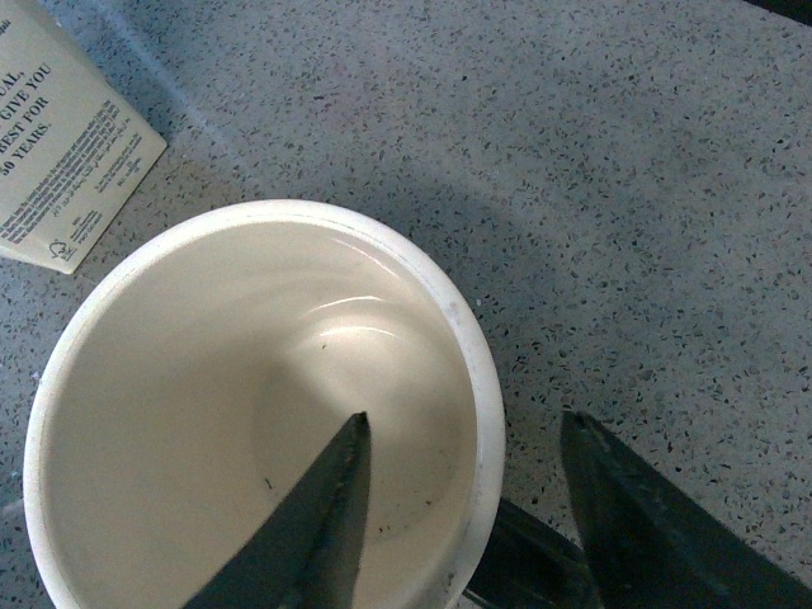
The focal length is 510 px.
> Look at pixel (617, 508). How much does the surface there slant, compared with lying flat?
78 deg
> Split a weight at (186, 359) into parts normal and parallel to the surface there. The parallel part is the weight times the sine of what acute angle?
83 deg
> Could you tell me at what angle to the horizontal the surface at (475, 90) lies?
0 deg
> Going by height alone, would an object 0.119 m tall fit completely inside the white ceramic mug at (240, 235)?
No
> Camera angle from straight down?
17 deg
